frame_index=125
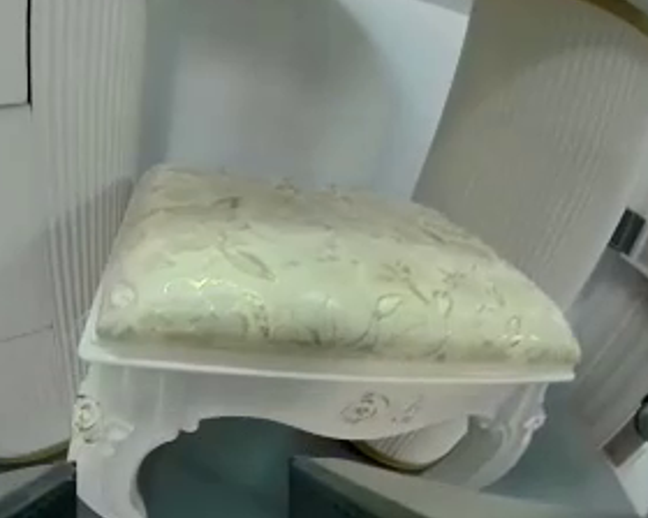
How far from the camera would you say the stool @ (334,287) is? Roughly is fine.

I'd say 17 cm.

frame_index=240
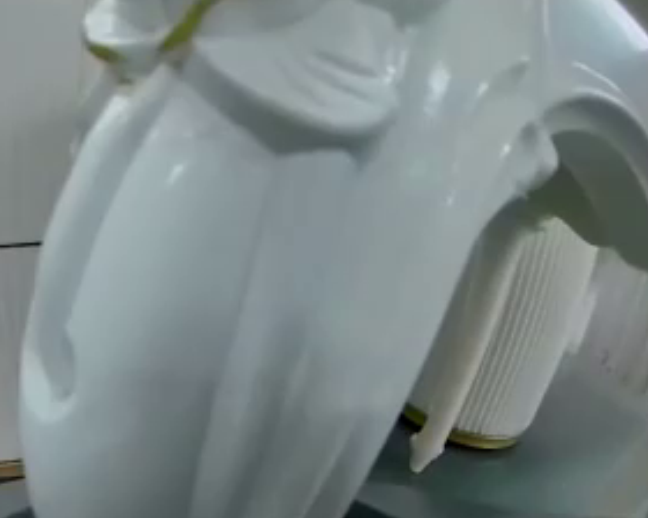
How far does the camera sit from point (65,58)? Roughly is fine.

Maybe 14 cm.

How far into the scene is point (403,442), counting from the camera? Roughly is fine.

Somewhere near 46 cm.

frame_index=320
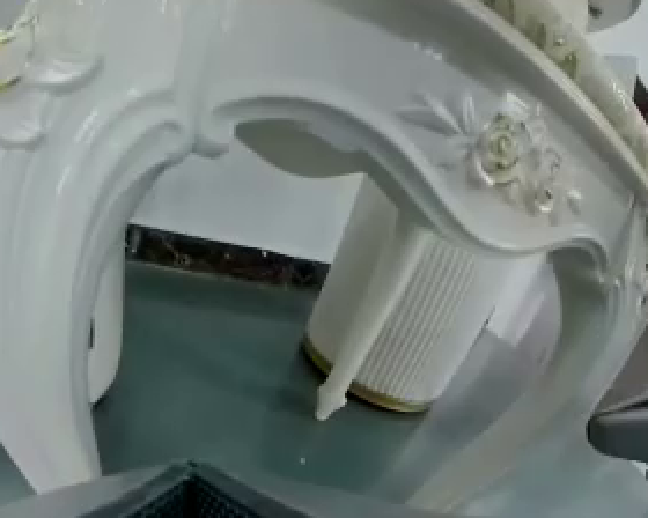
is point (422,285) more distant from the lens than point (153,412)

Yes.

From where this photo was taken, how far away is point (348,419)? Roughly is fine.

49 cm or so.

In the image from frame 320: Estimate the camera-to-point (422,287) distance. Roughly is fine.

49 cm.

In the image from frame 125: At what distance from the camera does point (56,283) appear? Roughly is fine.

Approximately 25 cm.

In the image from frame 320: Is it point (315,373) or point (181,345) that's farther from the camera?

It's point (315,373).

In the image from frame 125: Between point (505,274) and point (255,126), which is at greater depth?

Point (255,126), it's more distant.

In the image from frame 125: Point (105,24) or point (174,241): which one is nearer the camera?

Point (174,241), it seems.

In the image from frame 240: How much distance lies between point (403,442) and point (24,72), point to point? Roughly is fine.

The distance is about 55 cm.

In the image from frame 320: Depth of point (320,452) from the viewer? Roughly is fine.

About 42 cm from the camera.

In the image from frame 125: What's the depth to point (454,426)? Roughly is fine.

Close to 56 cm.

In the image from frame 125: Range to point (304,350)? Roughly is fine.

It's 16 cm away.

